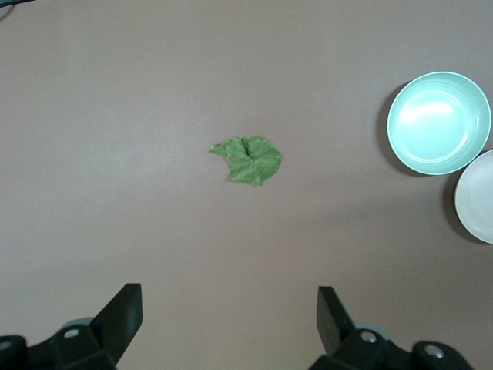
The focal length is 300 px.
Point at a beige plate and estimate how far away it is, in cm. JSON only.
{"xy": [477, 196], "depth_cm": 60.5}
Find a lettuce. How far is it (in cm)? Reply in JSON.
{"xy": [248, 159], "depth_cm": 60.7}
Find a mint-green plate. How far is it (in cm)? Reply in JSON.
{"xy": [439, 122], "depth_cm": 59.6}
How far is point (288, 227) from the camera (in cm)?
63.6
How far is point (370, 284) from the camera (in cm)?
64.2
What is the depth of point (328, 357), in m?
0.090
